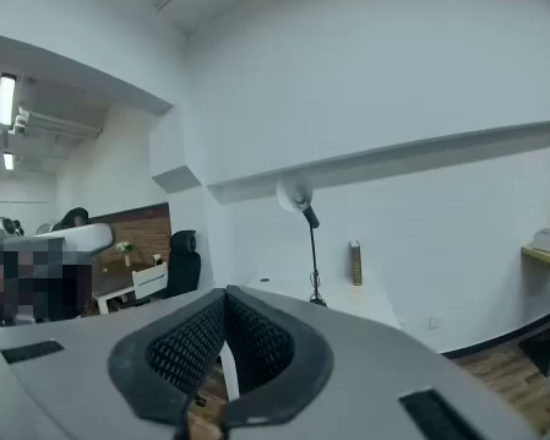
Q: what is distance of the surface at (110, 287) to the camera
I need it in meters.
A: 1.20
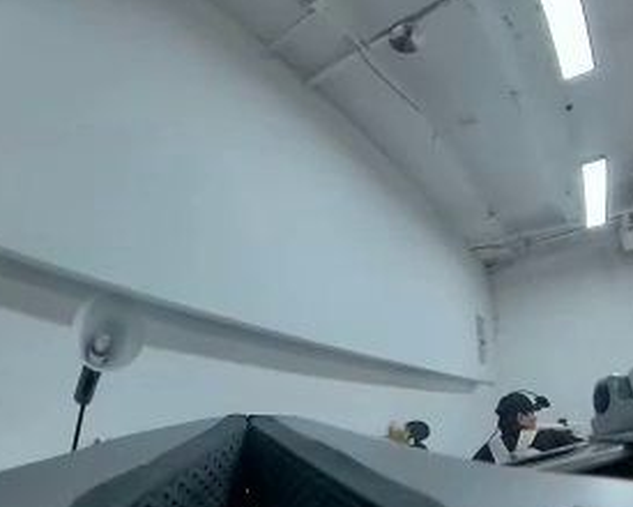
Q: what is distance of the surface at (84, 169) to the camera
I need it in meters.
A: 0.94
